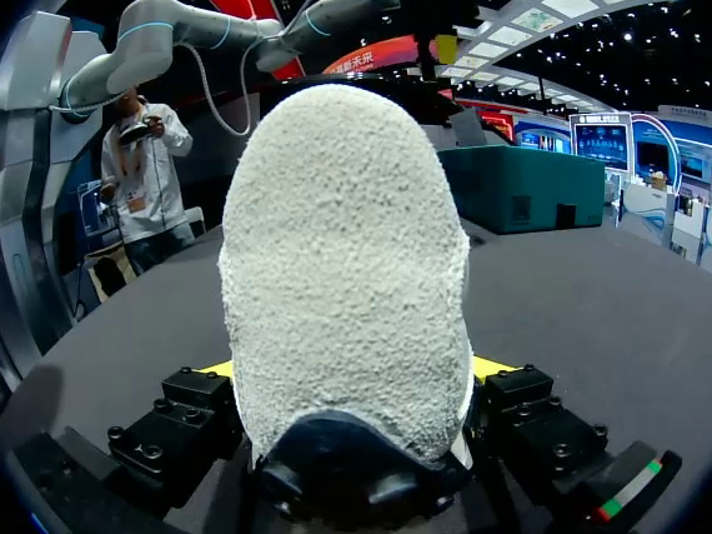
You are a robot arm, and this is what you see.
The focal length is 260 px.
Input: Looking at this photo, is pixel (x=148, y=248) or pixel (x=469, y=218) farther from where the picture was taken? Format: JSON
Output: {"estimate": "pixel (x=148, y=248)"}
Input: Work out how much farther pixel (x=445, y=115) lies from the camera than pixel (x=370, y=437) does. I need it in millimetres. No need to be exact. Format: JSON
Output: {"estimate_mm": 2257}
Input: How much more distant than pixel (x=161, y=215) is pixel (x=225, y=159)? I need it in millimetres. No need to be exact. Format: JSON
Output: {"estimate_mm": 1377}
